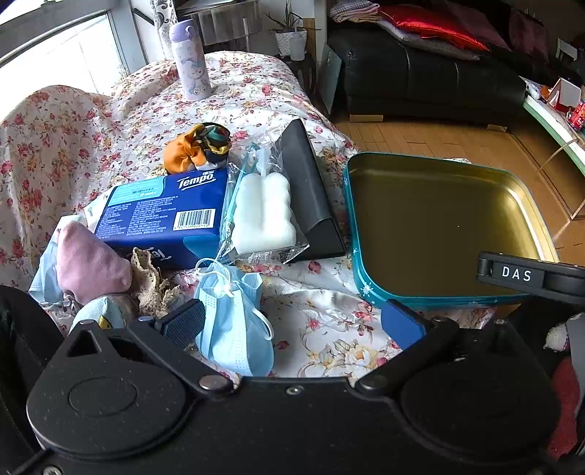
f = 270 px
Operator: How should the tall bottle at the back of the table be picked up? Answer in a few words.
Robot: Grip around its body, keep upright
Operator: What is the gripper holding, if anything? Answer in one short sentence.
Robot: The gripper does not appear to be holding anything.
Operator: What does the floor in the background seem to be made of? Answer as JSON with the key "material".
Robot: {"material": "wood"}
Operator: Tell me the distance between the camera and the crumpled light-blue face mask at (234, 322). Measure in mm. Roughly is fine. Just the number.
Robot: 185
